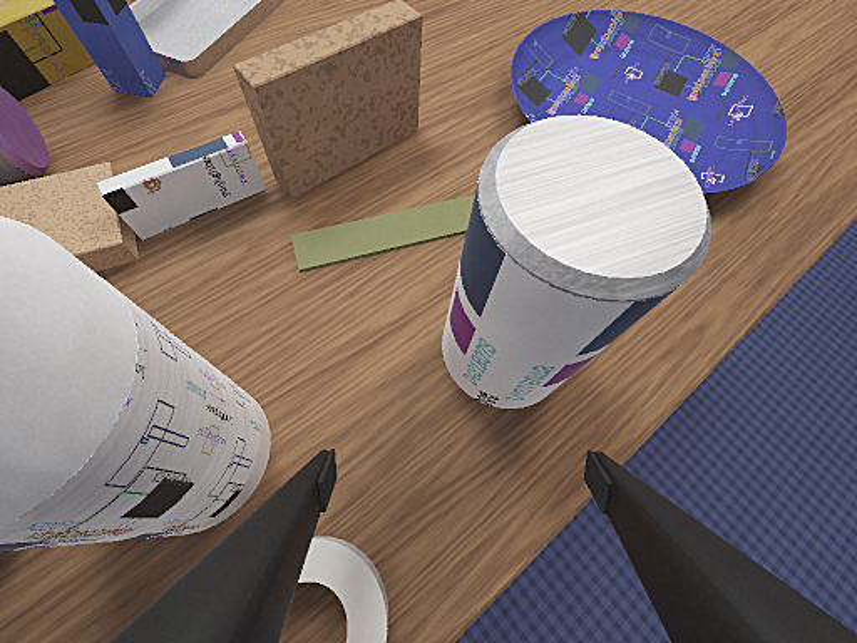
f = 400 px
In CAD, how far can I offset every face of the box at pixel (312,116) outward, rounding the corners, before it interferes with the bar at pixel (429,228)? 30 millimetres
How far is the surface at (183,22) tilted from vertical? 90 deg
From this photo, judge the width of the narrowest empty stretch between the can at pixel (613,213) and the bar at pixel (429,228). 46 millimetres
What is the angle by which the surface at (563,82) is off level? 0 deg
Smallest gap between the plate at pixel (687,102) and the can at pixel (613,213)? 99 millimetres
